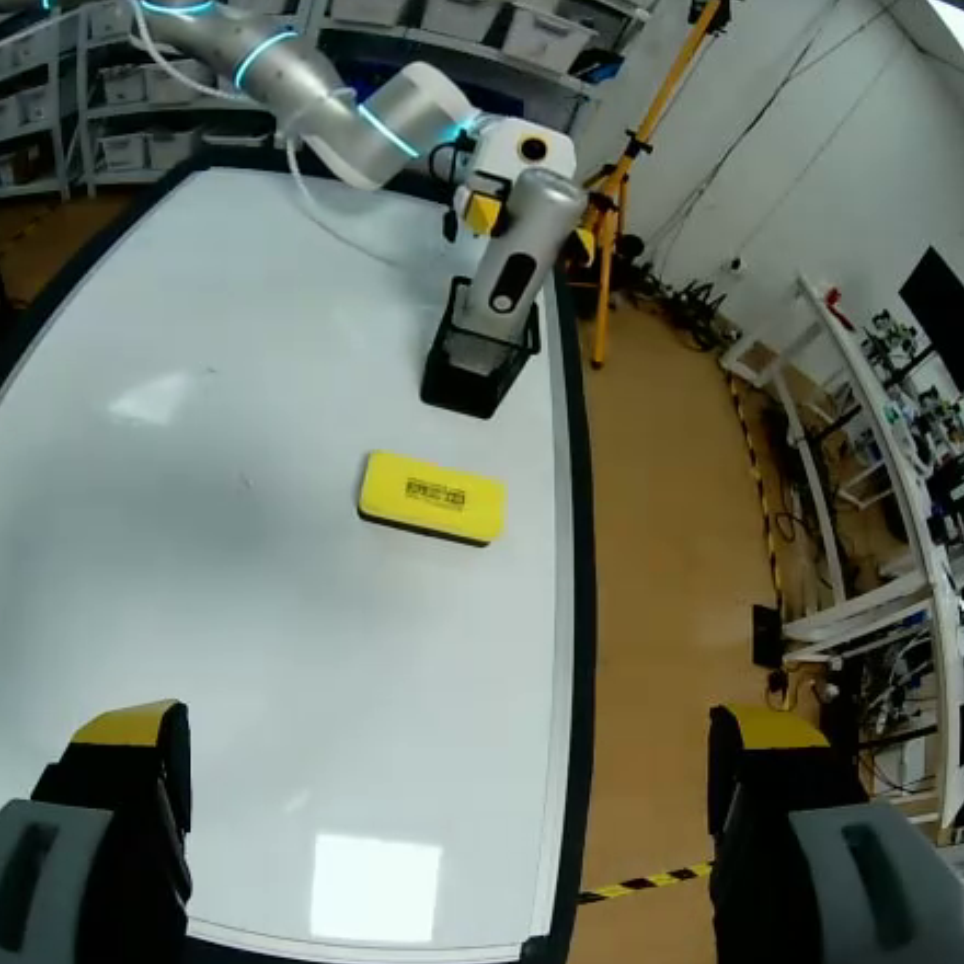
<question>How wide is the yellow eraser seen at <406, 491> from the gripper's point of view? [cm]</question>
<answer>5.4 cm</answer>
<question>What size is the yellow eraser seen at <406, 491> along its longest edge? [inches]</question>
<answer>4.3 in</answer>
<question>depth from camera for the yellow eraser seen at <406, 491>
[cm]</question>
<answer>34.2 cm</answer>
